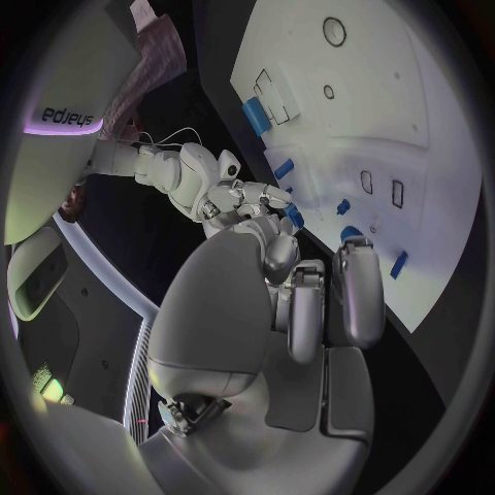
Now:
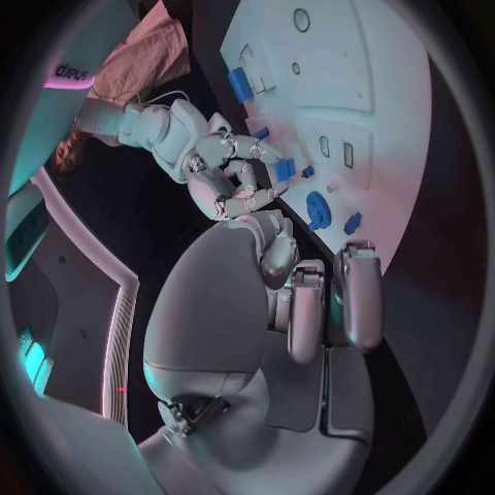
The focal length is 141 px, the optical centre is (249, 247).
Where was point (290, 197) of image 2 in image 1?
[320, 231]
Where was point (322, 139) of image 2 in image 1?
[363, 174]
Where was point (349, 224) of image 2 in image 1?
[395, 267]
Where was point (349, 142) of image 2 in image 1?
[399, 180]
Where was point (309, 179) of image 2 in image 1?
[346, 216]
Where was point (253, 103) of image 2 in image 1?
[273, 135]
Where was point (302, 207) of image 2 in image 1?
[336, 243]
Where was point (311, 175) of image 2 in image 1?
[348, 211]
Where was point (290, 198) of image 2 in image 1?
[320, 232]
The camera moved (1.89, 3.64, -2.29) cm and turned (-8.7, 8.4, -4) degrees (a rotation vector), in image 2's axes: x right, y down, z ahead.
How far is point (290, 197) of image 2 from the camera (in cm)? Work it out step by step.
Same point in image 1: (320, 231)
Lens distortion: too large to triangulate
Estimated depth: about 36.5 cm
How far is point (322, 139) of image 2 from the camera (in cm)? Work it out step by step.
Same point in image 1: (363, 174)
Lens distortion: too large to triangulate
Estimated depth: about 14.3 cm
